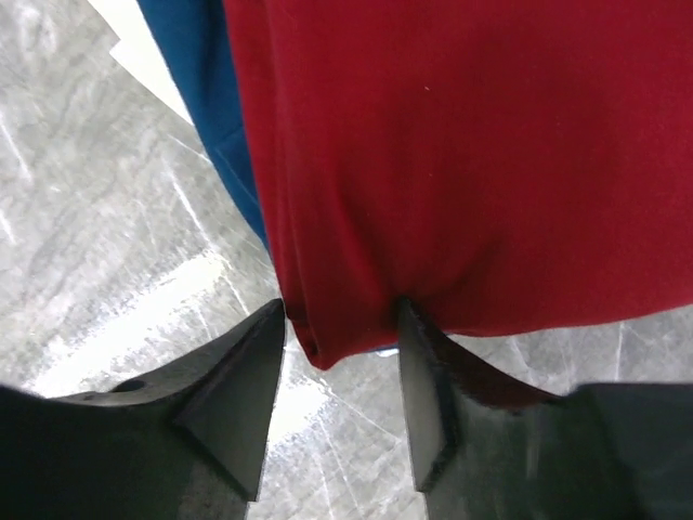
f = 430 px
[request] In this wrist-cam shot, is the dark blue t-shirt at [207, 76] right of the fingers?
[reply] No.
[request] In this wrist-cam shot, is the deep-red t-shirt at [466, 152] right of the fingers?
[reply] Yes.
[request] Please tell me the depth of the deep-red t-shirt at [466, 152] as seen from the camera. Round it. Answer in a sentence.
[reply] It's roughly 12 centimeters from the lens.
